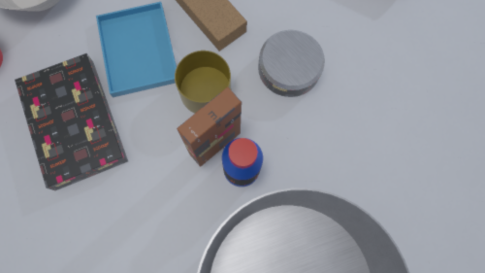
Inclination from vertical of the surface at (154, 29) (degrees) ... 90°
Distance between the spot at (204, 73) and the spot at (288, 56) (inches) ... 5 inches
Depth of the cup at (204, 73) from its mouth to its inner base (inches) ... 2 inches
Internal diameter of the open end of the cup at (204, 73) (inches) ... 3 inches
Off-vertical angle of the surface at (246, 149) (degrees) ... 90°
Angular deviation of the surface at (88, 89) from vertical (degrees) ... 90°
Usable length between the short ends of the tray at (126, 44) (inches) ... 4 inches
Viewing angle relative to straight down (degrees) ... 15°
